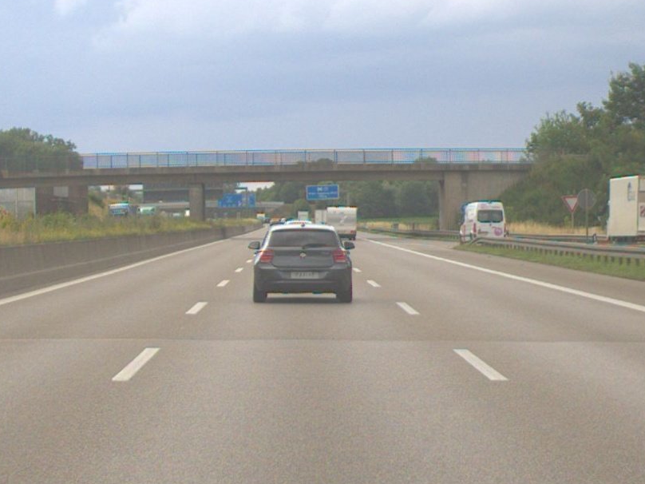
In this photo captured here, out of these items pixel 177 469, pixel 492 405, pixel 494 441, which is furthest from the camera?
pixel 492 405

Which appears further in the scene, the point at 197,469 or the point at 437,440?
the point at 437,440

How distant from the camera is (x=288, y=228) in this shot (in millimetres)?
46913

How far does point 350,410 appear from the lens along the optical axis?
20988 mm

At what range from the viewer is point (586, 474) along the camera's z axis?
1588cm

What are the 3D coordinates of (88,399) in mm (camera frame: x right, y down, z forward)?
(-1888, 1265, 22066)

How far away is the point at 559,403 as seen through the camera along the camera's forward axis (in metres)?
21.9

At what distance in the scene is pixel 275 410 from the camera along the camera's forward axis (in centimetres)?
2107

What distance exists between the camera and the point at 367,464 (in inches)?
649

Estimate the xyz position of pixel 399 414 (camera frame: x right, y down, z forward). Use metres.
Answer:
(0.58, 1.28, 20.46)

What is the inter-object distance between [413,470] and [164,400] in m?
6.27

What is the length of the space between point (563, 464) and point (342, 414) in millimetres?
4062

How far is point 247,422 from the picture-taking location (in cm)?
1941

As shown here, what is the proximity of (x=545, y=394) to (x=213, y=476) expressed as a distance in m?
7.74

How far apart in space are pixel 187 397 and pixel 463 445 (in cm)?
497

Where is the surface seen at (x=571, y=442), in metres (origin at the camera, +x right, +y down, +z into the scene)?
(1.66, 1.32, 18.19)

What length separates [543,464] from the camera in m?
16.5

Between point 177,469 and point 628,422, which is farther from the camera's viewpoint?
point 628,422

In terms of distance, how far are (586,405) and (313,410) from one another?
2.21 m

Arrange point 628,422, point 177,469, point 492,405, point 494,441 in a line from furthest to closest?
1. point 492,405
2. point 628,422
3. point 494,441
4. point 177,469

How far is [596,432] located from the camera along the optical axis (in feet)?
61.9

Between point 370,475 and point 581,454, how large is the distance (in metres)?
1.95

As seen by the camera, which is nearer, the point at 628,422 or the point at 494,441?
the point at 494,441
